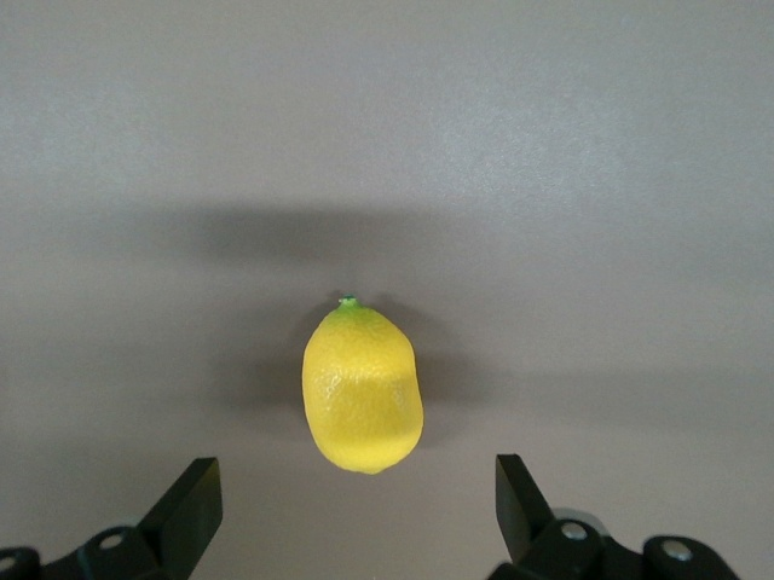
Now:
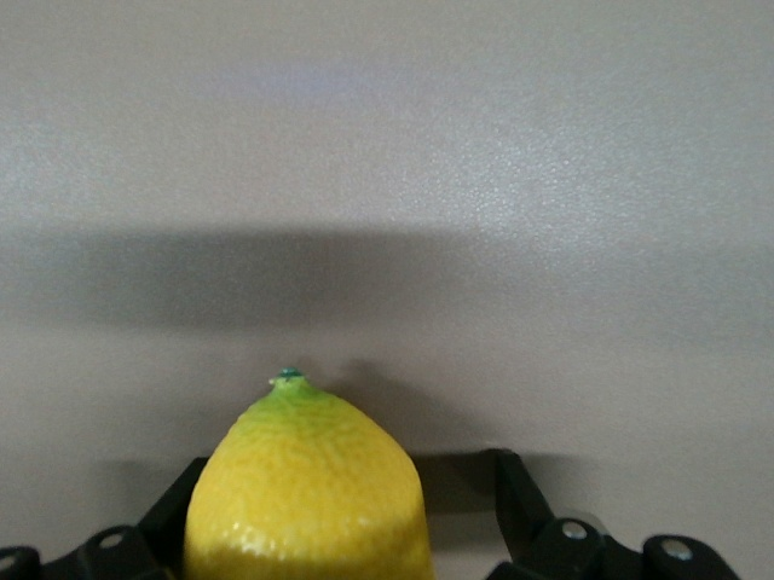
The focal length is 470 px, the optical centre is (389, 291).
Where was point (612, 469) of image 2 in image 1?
[520, 351]
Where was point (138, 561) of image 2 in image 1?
on the gripper
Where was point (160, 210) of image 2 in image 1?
[277, 211]
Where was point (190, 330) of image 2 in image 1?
[293, 275]
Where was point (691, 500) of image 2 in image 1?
[563, 368]
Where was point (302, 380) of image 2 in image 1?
[355, 300]
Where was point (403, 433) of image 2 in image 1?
[407, 330]
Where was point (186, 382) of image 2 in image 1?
[290, 303]
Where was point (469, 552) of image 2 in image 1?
[443, 396]
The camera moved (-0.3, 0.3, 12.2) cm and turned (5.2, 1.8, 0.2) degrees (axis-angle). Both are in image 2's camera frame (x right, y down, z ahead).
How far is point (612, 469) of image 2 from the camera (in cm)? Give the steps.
Same point in image 1: (520, 351)
Lens distortion: small
With the camera's turn undone = (520, 351) rotated by (-5.2, -1.8, -0.2) degrees = (506, 394)
Disparity in x = 506 − 612 = -106 px
Pixels from centre = 506 − 389 = 117 px
Depth = (focal length × move right − pixels from centre × move ahead) ÷ disparity = (470 × (-0.3) − 117 × 12.2) ÷ (-106) = (-141 − 1427.4) ÷ (-106) = -1568.4 ÷ (-106) = 14.8 cm
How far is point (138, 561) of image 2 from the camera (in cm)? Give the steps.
Same point in image 1: it moves with the camera, so can't triangulate
Depth ≈ 9.5 cm
